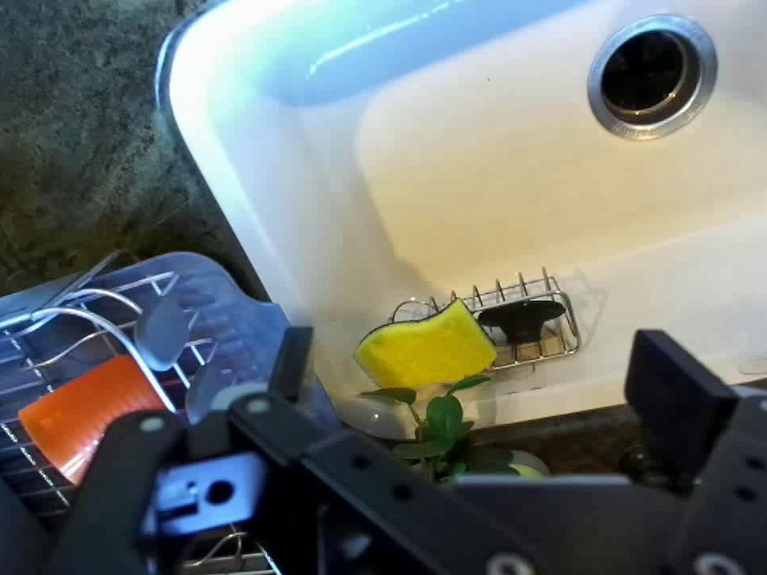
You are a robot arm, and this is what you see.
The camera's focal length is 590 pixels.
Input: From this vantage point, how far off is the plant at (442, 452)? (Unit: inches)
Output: 19.3 in
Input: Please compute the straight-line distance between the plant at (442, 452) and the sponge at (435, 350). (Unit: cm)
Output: 8.7 cm
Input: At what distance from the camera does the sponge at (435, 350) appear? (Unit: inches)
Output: 20.3 in
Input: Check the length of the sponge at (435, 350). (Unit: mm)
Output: 108 mm
